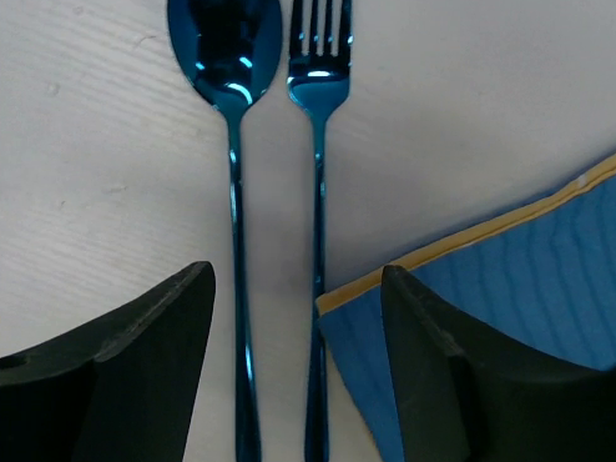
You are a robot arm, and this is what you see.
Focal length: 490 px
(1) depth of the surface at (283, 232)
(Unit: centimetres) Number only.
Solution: 19.7
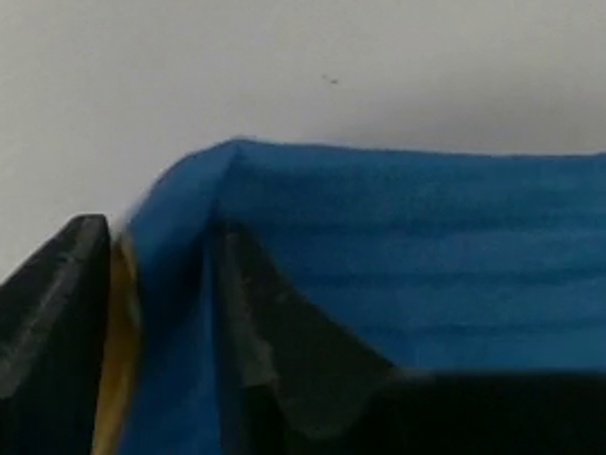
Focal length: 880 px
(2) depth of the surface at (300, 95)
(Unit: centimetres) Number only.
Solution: 22.3
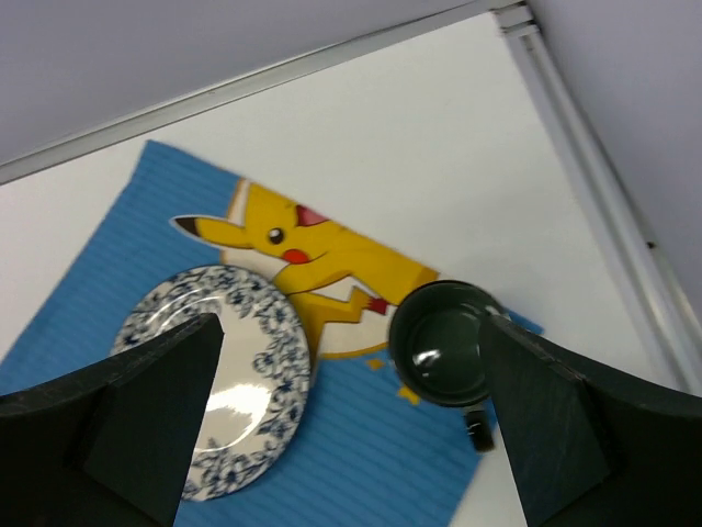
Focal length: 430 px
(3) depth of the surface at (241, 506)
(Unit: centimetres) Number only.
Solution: 38.2
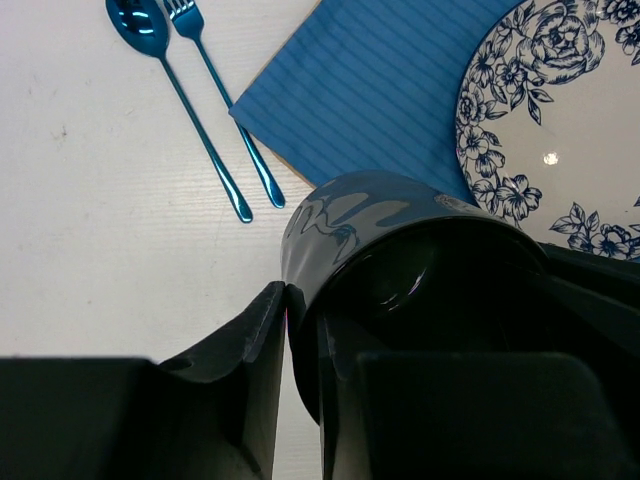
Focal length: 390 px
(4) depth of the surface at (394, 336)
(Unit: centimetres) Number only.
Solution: 17.9
